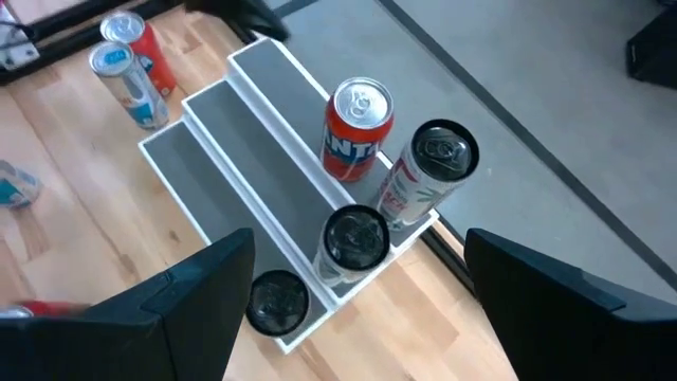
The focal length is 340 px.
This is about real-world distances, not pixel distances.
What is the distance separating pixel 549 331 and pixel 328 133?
0.917 ft

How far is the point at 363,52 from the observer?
5.627 ft

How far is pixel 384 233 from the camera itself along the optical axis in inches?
10.90

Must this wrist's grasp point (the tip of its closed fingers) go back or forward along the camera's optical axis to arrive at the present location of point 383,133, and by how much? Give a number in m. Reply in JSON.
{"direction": "forward", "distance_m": 0.212}

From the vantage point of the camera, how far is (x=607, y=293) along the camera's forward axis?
6.6 centimetres

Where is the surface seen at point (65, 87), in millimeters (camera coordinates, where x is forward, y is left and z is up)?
(546, 436, 162)

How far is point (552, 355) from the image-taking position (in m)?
0.071

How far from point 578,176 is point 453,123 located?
1679mm

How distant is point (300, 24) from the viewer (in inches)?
68.29

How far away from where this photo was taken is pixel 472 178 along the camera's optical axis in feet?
5.020

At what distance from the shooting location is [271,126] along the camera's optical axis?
0.466m

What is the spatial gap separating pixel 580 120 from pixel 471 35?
27.69 inches

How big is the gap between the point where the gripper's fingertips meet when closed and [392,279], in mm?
406

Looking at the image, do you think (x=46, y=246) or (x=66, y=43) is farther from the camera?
(x=66, y=43)

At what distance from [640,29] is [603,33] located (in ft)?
0.817

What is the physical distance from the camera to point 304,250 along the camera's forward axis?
1.375ft

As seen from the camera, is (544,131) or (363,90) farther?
(544,131)

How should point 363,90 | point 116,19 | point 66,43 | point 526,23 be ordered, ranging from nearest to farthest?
point 363,90 → point 116,19 → point 66,43 → point 526,23

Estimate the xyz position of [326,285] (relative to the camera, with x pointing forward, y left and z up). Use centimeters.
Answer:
(40.5, 1.3, -11.3)

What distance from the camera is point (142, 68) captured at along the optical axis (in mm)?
451

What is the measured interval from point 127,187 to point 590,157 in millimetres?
1915

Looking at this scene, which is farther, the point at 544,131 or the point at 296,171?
the point at 544,131

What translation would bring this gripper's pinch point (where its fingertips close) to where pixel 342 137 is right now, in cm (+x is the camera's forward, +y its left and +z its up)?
(21.0, 0.6, 6.6)

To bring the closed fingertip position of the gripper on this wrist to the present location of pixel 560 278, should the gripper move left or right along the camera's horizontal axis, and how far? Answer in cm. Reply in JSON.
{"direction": "right", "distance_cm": 3.6}

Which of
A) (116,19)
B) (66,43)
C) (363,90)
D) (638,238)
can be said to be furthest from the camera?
(638,238)

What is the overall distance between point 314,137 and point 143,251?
28.5cm

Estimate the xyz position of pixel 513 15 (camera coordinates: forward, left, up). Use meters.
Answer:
(1.926, -0.994, 0.976)
